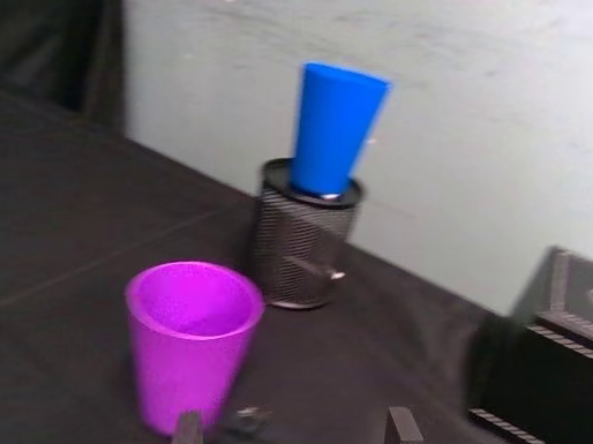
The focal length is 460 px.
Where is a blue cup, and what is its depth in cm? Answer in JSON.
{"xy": [343, 98], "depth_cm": 29.7}
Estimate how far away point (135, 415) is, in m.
0.257
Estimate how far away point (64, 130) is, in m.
0.606
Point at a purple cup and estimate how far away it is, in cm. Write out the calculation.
Position in the image: (194, 310)
Edges: (190, 262), (208, 425)
Apparent span = sqrt((208 - 190)**2 + (425 - 262)**2) = 164 px
Real span ~ 9.1 cm
Distance = focal length * real span / apparent span = 460 * 9.1 / 164 = 25.5 cm
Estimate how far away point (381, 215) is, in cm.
75.4
